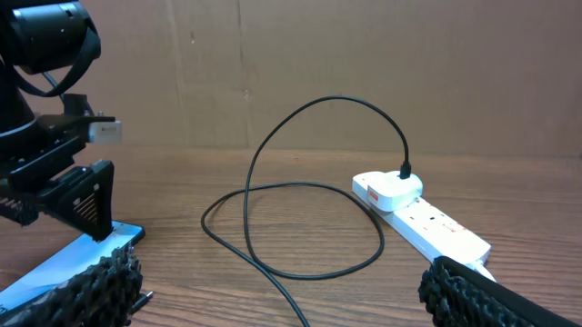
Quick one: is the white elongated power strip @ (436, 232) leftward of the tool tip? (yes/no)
No

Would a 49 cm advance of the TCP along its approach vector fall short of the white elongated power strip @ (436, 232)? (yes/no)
No

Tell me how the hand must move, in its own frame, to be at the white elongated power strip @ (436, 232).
Right: 17.0 cm; down: 14.2 cm; forward: 20.4 cm

